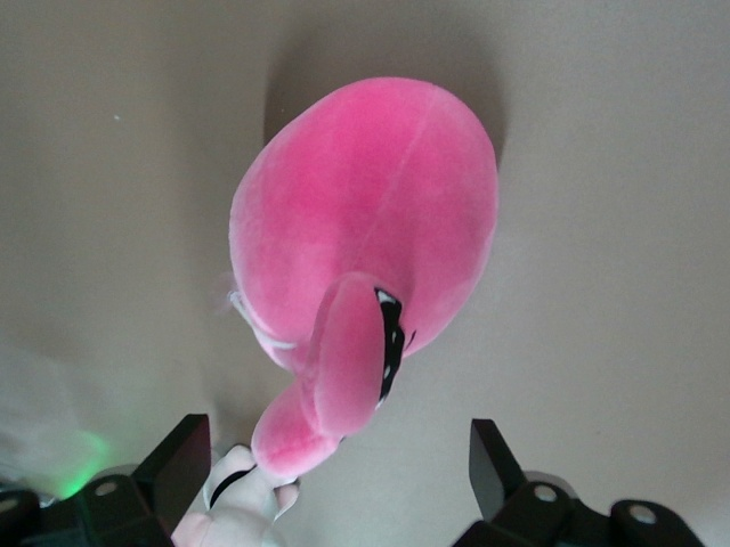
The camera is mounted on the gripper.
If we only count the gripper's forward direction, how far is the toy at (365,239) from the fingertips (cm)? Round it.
About 3 cm, forward only.

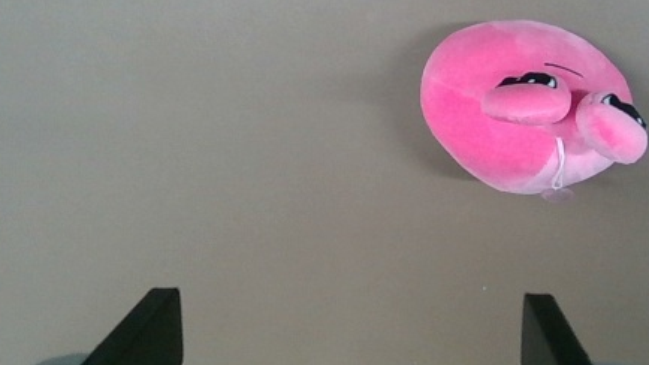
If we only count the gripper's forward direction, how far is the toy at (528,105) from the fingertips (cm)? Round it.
About 24 cm, forward only.

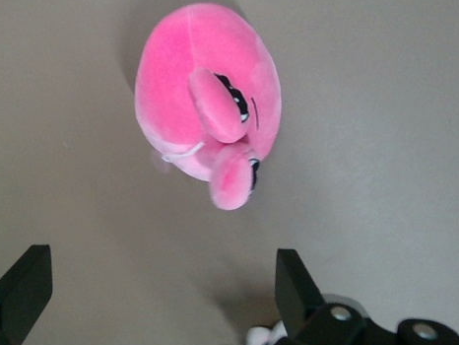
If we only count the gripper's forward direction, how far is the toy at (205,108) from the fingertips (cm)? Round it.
About 12 cm, forward only.

